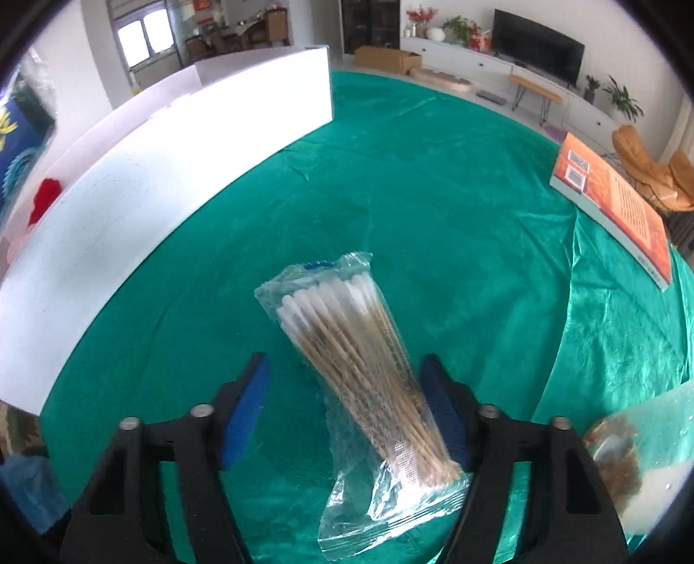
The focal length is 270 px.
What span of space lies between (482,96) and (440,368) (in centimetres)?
260.5

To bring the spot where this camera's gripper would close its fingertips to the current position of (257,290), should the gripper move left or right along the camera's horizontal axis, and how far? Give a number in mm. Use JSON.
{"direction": "left", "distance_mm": 52}

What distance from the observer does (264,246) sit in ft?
0.602

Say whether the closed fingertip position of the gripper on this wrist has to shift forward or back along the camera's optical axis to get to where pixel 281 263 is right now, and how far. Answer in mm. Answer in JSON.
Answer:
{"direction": "forward", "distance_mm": 46}

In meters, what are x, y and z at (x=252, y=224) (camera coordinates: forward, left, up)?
(0.196, 0.070, 0.048)

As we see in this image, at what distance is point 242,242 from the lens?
187 millimetres

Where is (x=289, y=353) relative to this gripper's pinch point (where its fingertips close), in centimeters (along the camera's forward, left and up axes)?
(1.4, 3.1, 0.0)

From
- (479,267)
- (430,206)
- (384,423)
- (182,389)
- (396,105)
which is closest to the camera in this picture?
(384,423)

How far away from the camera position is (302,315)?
0.119 m

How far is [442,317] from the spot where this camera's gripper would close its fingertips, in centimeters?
6.3

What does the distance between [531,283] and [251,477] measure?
21.4 centimetres

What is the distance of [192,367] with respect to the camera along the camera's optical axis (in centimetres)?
13.9

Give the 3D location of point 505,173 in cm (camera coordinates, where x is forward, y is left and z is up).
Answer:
(22.2, -16.9, 11.8)

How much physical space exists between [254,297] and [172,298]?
0.068 metres

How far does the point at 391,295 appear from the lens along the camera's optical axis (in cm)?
15.9

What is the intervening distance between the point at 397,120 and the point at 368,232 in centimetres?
20.0

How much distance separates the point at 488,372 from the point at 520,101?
269.0 centimetres

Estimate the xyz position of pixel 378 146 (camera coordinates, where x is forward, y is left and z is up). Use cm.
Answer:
(24.6, -3.7, 14.4)

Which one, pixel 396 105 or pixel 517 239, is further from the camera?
pixel 396 105

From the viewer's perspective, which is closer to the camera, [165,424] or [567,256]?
[165,424]

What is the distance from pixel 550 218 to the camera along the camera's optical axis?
0.189m

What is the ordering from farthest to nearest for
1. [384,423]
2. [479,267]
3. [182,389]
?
[479,267], [182,389], [384,423]

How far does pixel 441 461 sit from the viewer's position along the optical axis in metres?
0.093

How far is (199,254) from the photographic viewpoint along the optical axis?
0.185 metres

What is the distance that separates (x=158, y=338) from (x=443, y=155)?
0.981ft

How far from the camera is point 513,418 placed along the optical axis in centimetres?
11.4

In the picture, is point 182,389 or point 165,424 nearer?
point 165,424
